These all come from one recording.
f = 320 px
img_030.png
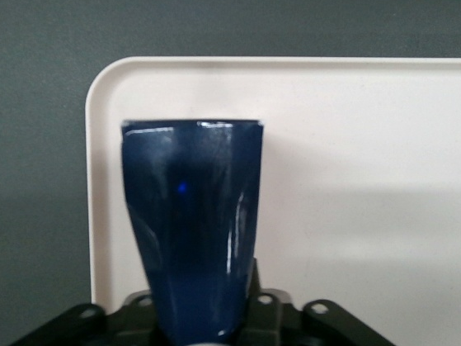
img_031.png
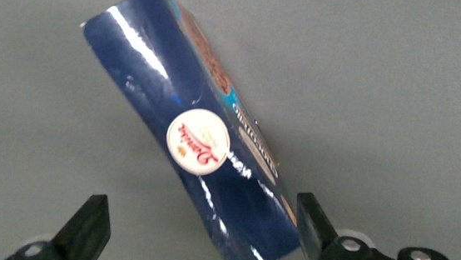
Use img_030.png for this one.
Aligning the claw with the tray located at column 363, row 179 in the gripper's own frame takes 10.1cm to the right and 3.5cm up.
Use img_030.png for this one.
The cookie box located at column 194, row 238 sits 6.5cm from the gripper's fingertips.
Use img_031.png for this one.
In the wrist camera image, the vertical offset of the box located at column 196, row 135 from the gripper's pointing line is 3.0cm up.
